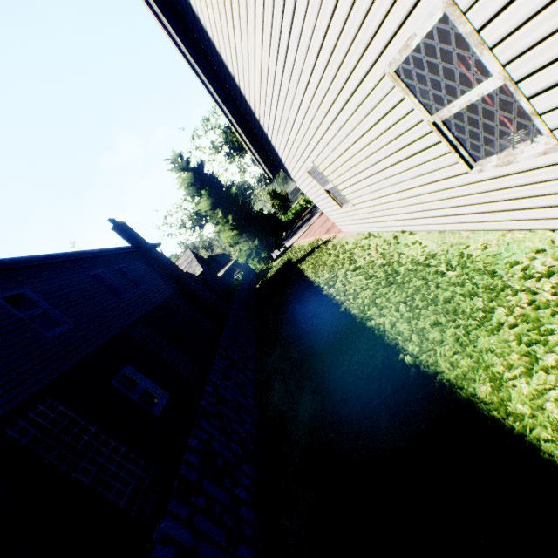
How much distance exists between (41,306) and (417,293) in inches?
380

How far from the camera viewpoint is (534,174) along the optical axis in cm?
274

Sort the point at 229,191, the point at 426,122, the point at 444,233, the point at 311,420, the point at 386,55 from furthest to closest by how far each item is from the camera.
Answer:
the point at 229,191 → the point at 444,233 → the point at 311,420 → the point at 426,122 → the point at 386,55

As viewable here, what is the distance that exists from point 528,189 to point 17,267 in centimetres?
1144

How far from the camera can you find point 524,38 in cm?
196

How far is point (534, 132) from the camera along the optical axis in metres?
2.81

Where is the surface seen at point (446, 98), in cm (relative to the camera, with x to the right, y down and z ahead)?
(215, -230, 357)

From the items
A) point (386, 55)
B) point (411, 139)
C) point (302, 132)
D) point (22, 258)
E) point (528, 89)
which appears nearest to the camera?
point (528, 89)

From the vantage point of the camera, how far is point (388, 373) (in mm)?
3266

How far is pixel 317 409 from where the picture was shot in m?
3.96

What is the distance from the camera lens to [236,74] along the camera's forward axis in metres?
6.15

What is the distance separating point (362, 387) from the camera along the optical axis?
11.0 ft

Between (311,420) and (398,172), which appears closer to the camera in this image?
(311,420)

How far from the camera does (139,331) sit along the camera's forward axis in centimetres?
1023

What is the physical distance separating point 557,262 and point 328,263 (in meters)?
5.87

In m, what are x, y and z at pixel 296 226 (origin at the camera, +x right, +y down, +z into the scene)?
(2.63, -8.16, 43.16)

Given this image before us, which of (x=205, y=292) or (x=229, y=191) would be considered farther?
(x=229, y=191)

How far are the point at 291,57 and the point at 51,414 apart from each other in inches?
311

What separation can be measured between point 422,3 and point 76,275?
11809 millimetres

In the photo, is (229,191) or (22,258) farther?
(229,191)

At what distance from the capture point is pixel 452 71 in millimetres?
2924

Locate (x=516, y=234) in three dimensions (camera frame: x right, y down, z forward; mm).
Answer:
(2984, -564, 3504)

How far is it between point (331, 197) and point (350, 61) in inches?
191
